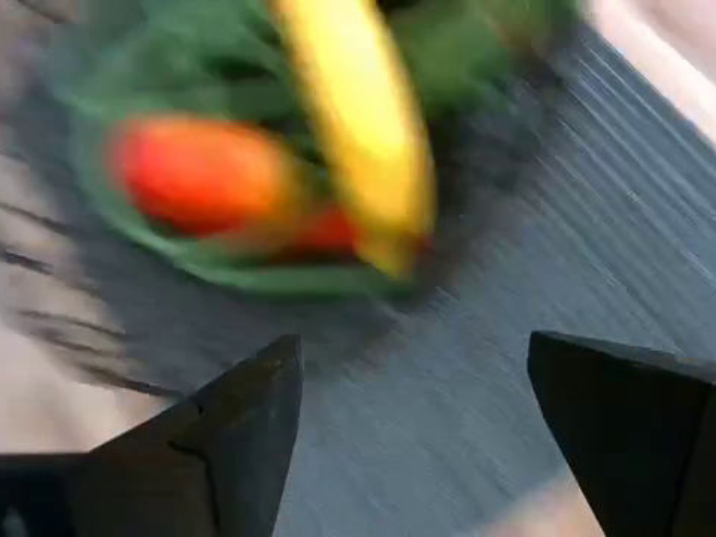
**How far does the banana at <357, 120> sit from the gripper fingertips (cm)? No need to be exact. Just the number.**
14

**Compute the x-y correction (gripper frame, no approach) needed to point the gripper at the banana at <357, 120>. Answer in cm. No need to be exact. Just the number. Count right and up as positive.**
[-2, 4]

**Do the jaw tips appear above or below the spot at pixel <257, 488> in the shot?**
above

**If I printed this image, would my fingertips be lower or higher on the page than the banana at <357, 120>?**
lower

